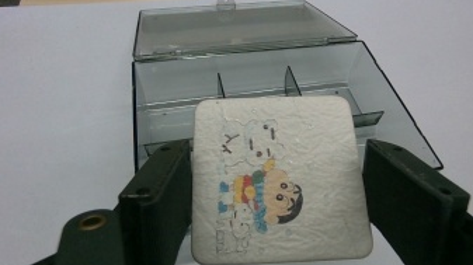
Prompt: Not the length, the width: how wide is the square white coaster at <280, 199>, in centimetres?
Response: 5.2 centimetres

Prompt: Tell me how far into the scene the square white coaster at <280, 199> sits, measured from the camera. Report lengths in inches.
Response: 3.6 inches

